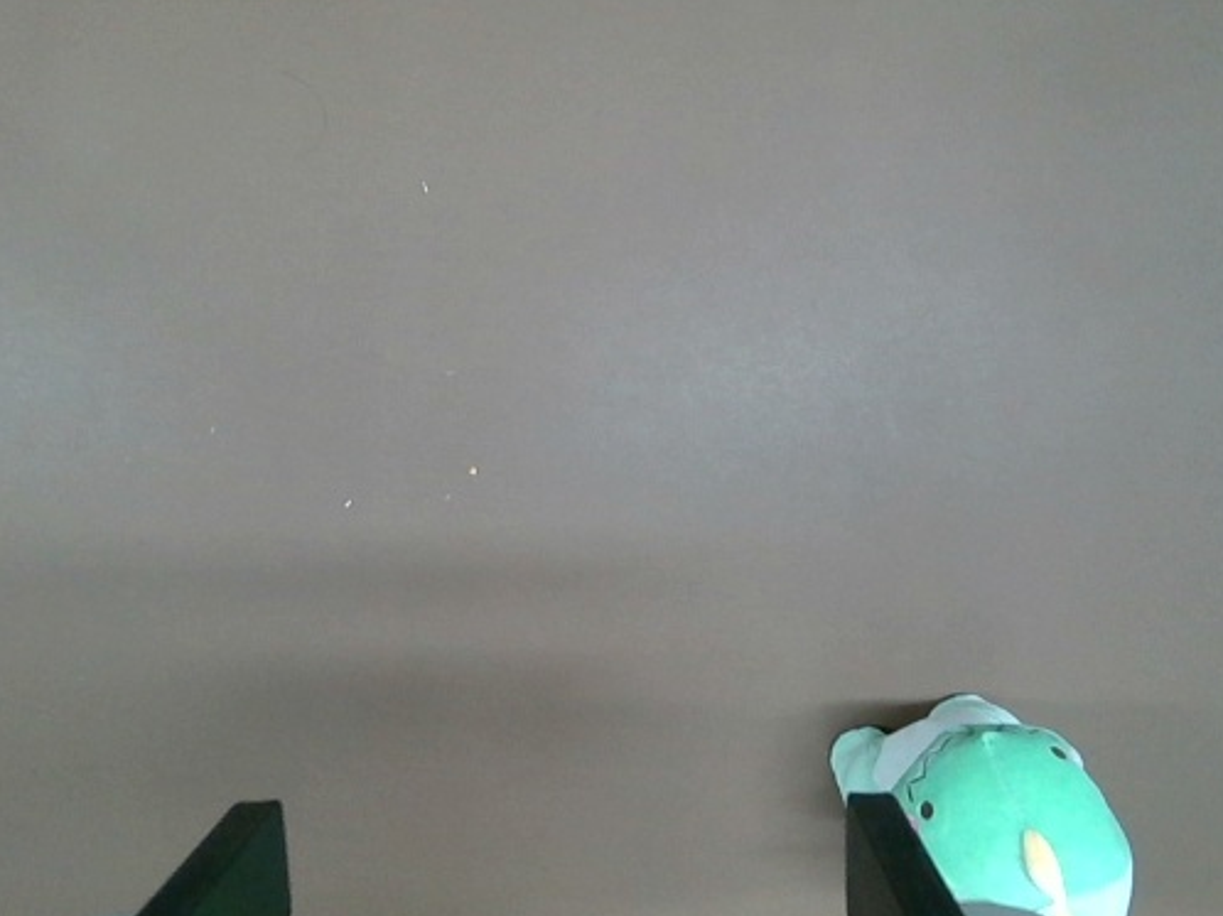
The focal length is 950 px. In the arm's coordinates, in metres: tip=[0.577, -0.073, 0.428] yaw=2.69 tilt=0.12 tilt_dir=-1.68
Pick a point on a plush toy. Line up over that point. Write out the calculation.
Plush toy: at (1025, 843)
Where the gripper would land: (633, 558)
Error right in the picture ≈ 0.172 m
Error up in the picture ≈ -0.105 m
Picture right, in the arm's axes = (cos(yaw), sin(yaw)) = (cos(2.69), sin(2.69)) = (-0.900, 0.436)
Picture up, in the arm's axes = (-sin(yaw), cos(yaw)) = (-0.436, -0.900)
Move = error right × picture right + error up × picture up = 0.172 × (-0.900, 0.436) + (-0.105) × (-0.436, -0.900) = (-0.109, 0.169) m
Goal = tip + move = (0.577, -0.073) + (-0.109, 0.169) = (0.468, 0.096) m
Distance to move = √((-0.109)² + 0.169²) = 0.201 m
Lined up already (within 0.02 m)? 0.201 ≥ 0.02, so no
